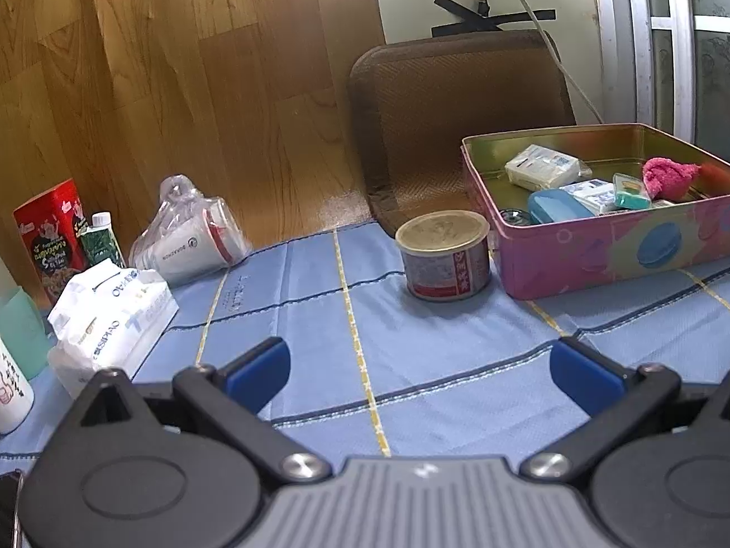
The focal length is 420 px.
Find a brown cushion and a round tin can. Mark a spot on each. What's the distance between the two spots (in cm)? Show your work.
Brown cushion: pixel (460, 112), depth ≈ 58.9 cm
Round tin can: pixel (446, 257), depth ≈ 34.5 cm
Offset in the image plane ≈ 20.7 cm
Depth offset = 58.9 - 34.5 = 24.4 cm
Distance = √(offset in the image plane² + depth offset²) = √(20.7² + 24.4²) = 32.0 cm
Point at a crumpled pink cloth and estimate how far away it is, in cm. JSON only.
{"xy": [669, 176], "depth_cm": 43.9}
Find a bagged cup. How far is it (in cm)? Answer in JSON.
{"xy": [192, 235], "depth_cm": 46.8}
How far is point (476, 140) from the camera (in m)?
0.57
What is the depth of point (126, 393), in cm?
7.0
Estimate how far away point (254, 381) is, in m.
0.11
